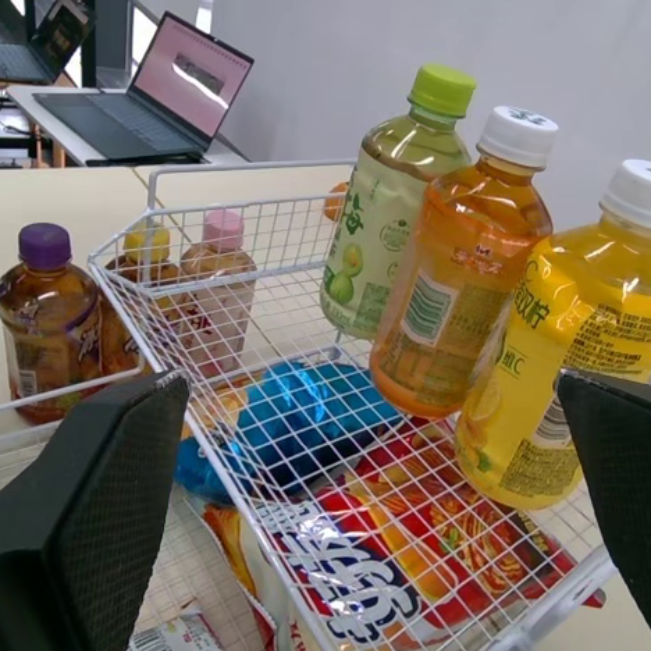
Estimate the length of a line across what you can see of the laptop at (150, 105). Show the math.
Physical size ≈ 34.1 cm
Edges: (89, 144), (238, 51)
Apparent size = sqrt((238 - 89)^2 + (144 - 51)^2) = 176 px
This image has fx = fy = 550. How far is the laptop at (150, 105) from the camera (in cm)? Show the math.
Depth = focal length * physical size / apparent size = 550 * 34.1 / 176 = 106.6 cm
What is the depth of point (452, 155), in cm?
26.9
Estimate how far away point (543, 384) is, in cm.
21.4
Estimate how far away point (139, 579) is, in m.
0.078
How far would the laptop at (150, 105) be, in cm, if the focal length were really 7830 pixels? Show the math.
Depth = focal length * physical size / apparent size = 7830 * 34.1 / 176 = 1517.1 cm
